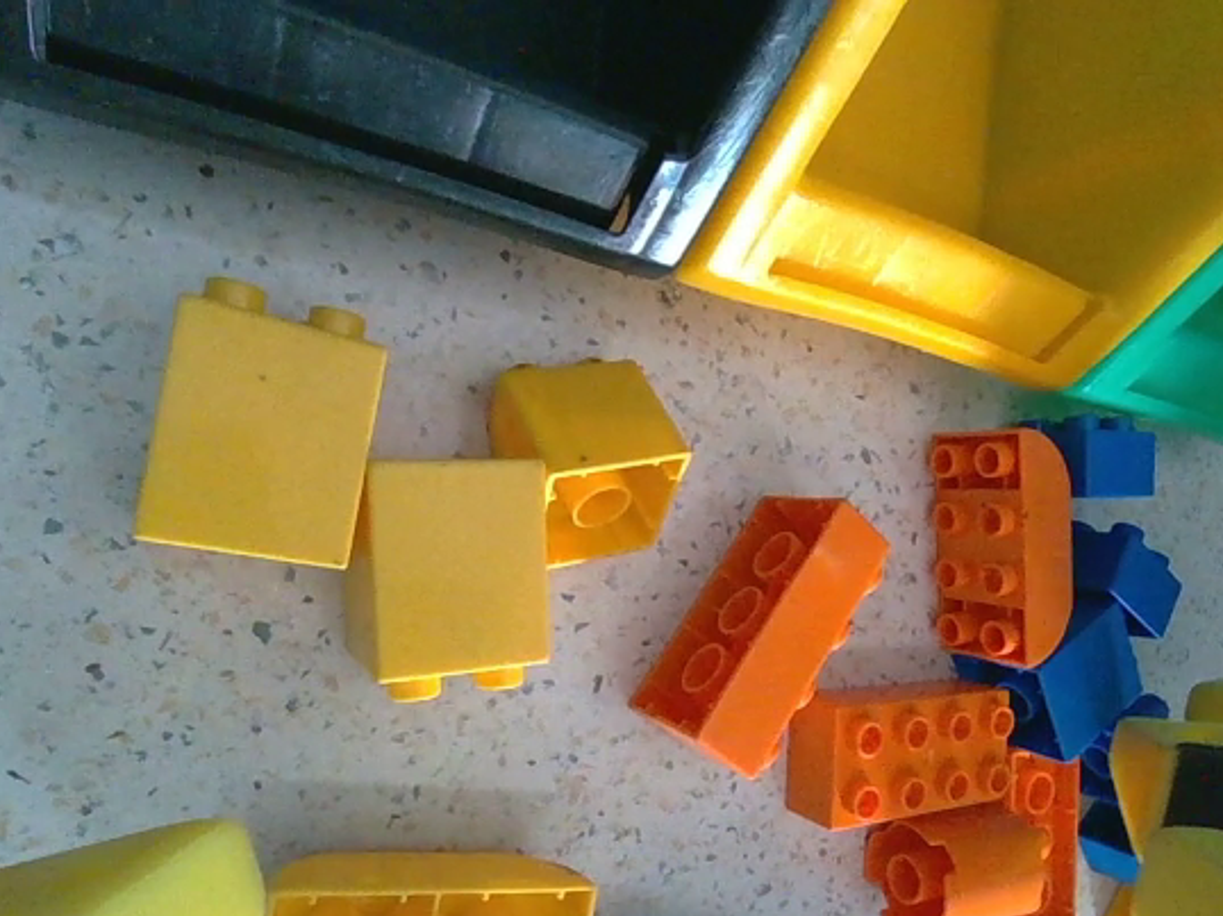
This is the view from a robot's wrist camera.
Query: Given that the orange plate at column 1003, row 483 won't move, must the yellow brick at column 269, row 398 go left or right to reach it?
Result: right
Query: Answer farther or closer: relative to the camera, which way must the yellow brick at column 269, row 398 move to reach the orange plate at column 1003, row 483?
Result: farther
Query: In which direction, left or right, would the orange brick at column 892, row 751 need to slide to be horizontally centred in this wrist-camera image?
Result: left
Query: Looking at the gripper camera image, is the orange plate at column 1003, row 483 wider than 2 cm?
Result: yep
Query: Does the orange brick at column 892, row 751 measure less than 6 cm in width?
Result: yep
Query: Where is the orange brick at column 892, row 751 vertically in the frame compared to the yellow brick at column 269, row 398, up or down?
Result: down
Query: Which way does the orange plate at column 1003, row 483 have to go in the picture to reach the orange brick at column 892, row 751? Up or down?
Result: down
